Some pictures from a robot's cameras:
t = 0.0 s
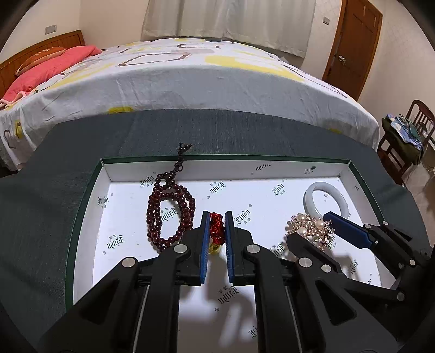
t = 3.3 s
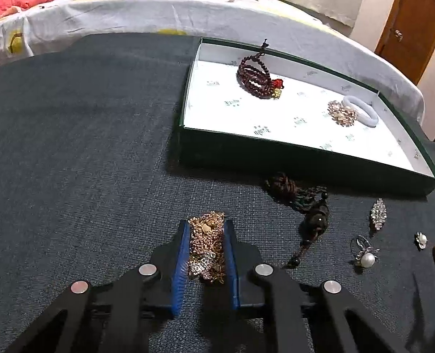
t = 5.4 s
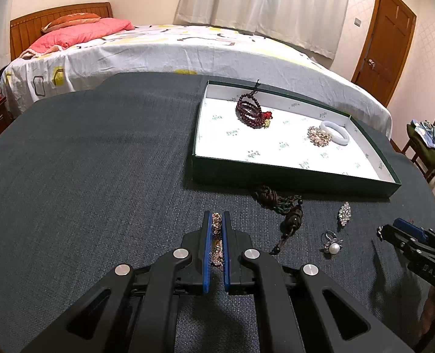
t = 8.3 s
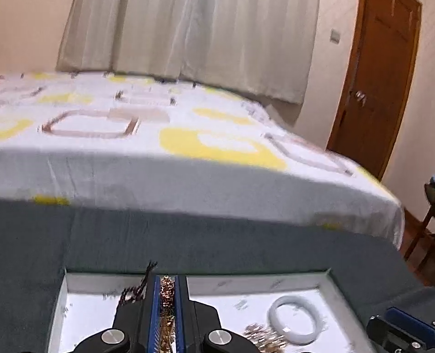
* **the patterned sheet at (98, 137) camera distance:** 529 mm
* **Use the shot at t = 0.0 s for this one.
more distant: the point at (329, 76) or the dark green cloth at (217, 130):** The point at (329, 76)
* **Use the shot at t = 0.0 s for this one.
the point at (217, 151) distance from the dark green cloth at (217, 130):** 54 mm
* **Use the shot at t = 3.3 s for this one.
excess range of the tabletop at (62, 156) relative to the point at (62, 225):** 31 mm
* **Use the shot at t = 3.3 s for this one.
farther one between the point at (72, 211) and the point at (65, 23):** The point at (65, 23)
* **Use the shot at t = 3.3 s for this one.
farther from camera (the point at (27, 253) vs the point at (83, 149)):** The point at (83, 149)
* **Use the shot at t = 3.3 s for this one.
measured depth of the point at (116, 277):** 102 mm
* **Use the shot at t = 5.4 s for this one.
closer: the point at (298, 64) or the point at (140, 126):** The point at (140, 126)
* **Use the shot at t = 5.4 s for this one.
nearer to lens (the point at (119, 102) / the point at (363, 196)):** The point at (363, 196)
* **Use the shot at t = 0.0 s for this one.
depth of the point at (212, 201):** 165 mm
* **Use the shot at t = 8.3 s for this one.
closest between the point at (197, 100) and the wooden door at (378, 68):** The point at (197, 100)
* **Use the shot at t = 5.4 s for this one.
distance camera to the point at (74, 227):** 128 mm
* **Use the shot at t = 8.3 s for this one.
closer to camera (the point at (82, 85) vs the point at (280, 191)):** The point at (280, 191)
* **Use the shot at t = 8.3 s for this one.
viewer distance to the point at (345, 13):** 1784 mm
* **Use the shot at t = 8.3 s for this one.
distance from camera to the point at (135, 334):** 72 mm
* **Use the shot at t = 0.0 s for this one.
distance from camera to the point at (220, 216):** 128 mm
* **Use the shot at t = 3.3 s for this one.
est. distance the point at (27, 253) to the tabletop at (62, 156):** 80 mm
